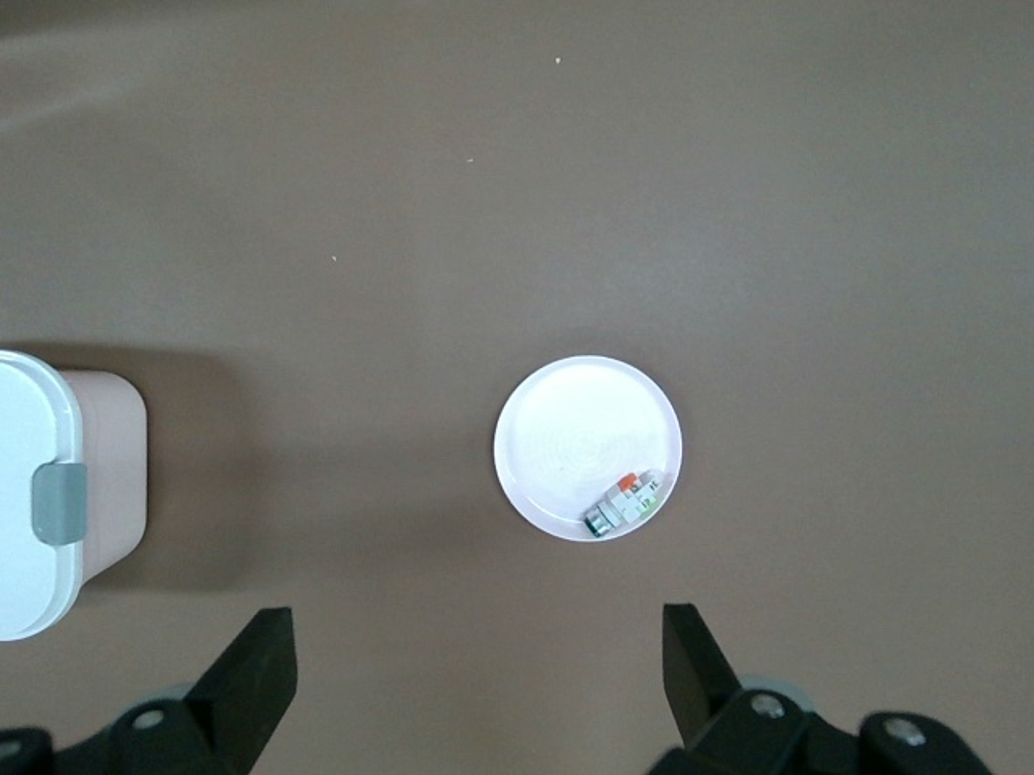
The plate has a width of 18.3 centimetres.
